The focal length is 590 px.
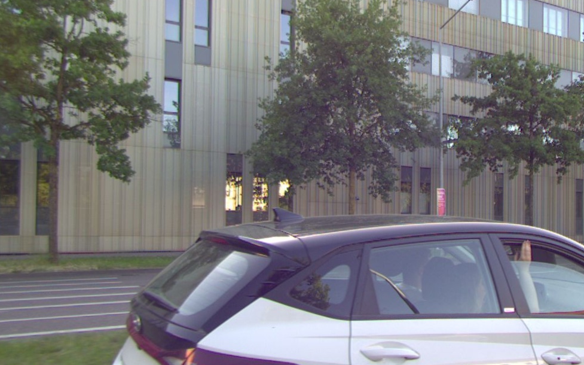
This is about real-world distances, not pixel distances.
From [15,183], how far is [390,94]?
15.1 metres

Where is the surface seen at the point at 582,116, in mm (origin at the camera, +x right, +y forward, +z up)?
(17240, 33262, 3768)

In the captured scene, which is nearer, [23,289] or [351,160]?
[23,289]

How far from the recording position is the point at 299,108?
826 inches

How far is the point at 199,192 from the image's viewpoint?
27.4m

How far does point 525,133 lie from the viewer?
88.6 feet

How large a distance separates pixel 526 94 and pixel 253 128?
501 inches

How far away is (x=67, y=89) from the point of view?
69.1 feet

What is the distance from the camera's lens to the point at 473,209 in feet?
112

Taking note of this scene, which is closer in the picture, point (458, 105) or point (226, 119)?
point (226, 119)

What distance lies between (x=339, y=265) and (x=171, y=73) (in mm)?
25834

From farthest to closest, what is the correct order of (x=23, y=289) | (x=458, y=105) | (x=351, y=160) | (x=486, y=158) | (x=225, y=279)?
(x=458, y=105)
(x=486, y=158)
(x=351, y=160)
(x=23, y=289)
(x=225, y=279)

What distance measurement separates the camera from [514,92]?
2525 centimetres

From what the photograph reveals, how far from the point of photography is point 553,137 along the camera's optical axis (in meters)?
28.1

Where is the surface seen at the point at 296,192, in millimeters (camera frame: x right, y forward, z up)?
(294, 29414, -486)

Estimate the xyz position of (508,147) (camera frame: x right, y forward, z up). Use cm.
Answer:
(1014, 2650, 160)

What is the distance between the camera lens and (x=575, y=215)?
37867 millimetres

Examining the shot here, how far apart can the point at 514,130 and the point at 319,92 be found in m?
14.0

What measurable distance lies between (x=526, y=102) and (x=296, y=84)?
12874mm

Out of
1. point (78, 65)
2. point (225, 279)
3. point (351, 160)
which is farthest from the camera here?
point (351, 160)

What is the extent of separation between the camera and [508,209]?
35.3 m

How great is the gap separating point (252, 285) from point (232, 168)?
25.1 m

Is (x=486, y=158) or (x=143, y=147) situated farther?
(x=486, y=158)
